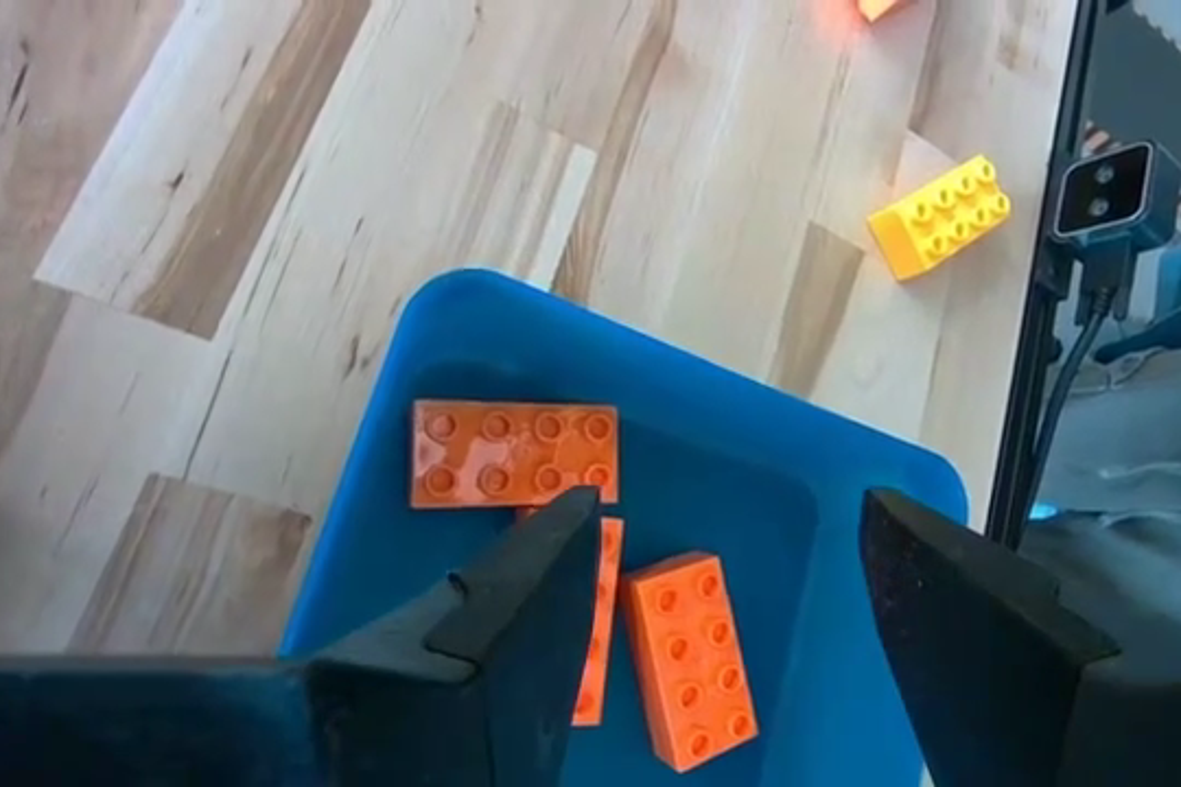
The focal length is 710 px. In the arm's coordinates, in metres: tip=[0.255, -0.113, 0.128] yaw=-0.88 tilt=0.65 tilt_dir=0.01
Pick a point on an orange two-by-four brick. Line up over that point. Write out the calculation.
Orange two-by-four brick: pixel (696, 691)
Where the gripper would land: (524, 511)
Gap right in the image ≈ 0.052 m
Gap up in the image ≈ -0.059 m
Image right, in the arm's axes = (cos(yaw), sin(yaw)) = (cos(-0.88), sin(-0.88)) = (0.637, -0.771)
Image up, in the arm's axes = (-sin(yaw), cos(yaw)) = (0.771, 0.637)
Move = gap right · image right + gap up · image up = 0.052 · (0.637, -0.771) + (-0.059) · (0.771, 0.637) = (-0.012, -0.078) m
New position = tip + move = (0.255, -0.113) + (-0.012, -0.078) = (0.243, -0.191) m
Length of the move = √((-0.012)² + (-0.078)²) = 0.079 m
Lined up already (within 0.02 m)? 0.079 ≥ 0.02, so no
